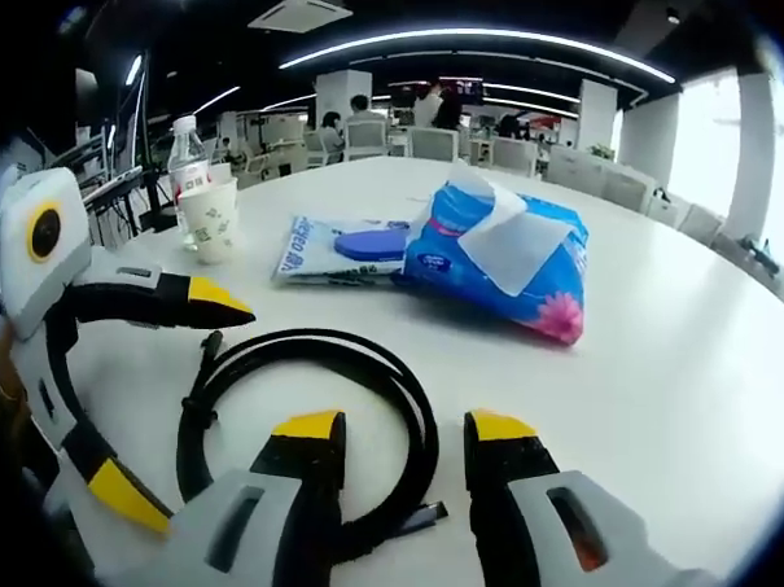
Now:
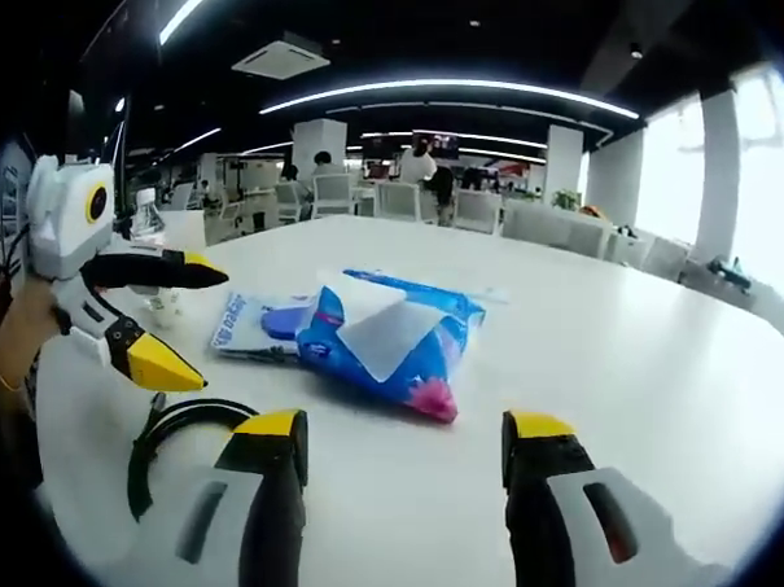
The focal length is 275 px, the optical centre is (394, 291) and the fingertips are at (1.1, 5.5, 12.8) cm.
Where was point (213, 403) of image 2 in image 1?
[292, 336]
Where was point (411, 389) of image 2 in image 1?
[540, 306]
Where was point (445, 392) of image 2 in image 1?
[571, 310]
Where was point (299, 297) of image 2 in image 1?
[373, 221]
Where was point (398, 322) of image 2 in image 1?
[523, 233]
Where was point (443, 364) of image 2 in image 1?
[578, 279]
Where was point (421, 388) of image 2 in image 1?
[550, 305]
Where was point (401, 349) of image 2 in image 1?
[531, 261]
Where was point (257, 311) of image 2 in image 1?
[327, 234]
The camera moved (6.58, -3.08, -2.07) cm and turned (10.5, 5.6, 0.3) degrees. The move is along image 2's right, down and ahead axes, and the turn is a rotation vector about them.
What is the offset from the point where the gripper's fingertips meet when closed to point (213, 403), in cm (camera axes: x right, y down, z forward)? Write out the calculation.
Match in image 1: (292, 336)
Lens distortion: too large to triangulate
Depth ≈ 16.6 cm
Right of the camera ≈ -14.1 cm
Down from the camera ≈ 8.7 cm
Offset = (right, down, depth) - fingertips = (-14.1, 8.7, 16.6) - (1.1, 5.5, 12.8) = (-15.2, 3.2, 3.8) cm
Would closing now pinch that exact spot? no
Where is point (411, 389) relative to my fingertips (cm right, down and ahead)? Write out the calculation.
Match in image 1: (540, 306)
Lens distortion: too large to triangulate
Depth ≈ 18.4 cm
Right of the camera ≈ 1.2 cm
Down from the camera ≈ 6.9 cm
Offset = (right, down, depth) - fingertips = (1.2, 6.9, 18.4) - (1.1, 5.5, 12.8) = (0.1, 1.4, 5.6) cm
Would closing now pinch that exact spot? no
